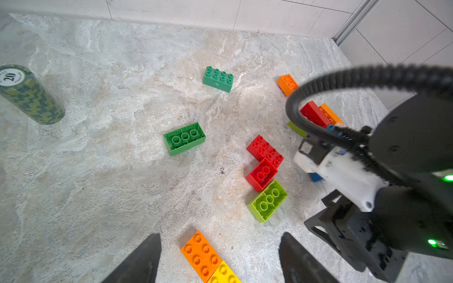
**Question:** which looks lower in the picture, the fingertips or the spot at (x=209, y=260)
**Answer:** In the picture, the spot at (x=209, y=260) appears lower than the fingertips.

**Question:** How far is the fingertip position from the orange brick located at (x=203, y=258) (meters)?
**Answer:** 0.134 m in a straight line.

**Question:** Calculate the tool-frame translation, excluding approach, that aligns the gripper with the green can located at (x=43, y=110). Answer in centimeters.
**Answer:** The gripper should go 24.2 cm to the left and 3.4 cm up.

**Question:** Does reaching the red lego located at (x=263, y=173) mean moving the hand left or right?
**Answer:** For the red lego located at (x=263, y=173), it's right.

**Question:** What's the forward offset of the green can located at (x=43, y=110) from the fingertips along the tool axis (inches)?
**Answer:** Still 6.0 in.

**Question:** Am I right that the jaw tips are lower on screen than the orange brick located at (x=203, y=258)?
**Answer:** No.

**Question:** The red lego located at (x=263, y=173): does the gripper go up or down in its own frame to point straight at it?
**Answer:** To aim directly at the red lego located at (x=263, y=173), the end effector must shift, in its own frame, down.

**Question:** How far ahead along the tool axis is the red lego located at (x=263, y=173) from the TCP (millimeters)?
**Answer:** 158 mm in the pointing direction.

